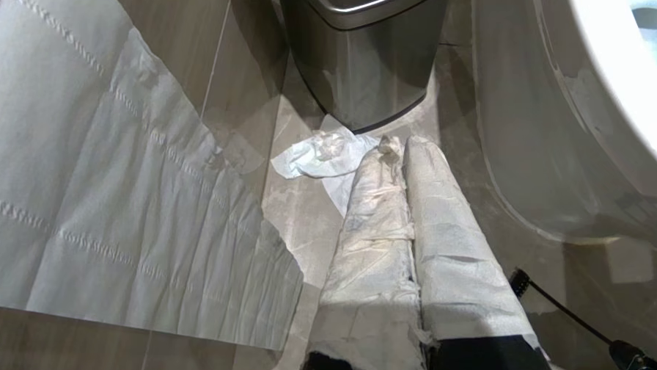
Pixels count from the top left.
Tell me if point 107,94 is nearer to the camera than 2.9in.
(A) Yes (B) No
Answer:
(B)
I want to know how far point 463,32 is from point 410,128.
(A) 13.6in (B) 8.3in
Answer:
(B)
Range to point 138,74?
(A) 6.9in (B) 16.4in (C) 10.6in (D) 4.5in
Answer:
(A)
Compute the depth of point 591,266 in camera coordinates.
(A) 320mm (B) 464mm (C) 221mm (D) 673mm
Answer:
(D)
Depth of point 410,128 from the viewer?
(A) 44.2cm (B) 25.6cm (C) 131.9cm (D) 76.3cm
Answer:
(D)
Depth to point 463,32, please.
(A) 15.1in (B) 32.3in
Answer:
(B)
